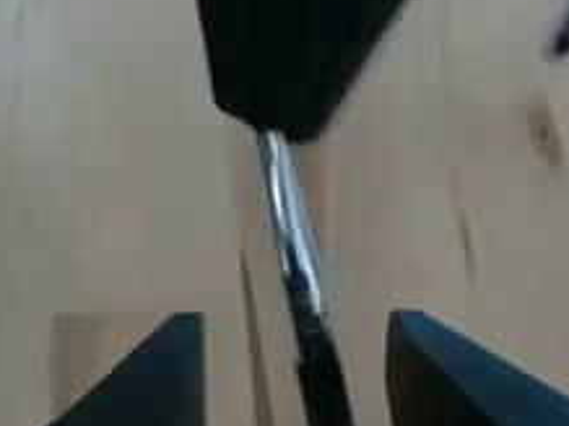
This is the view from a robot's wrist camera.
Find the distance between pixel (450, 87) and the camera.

It's about 8.9 in away.

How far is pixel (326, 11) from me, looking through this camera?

Roughly 3.4 in.

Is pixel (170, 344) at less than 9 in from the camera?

Yes.

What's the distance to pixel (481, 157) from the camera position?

Depth: 8.5 in.

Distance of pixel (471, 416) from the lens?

About 3.1 in.

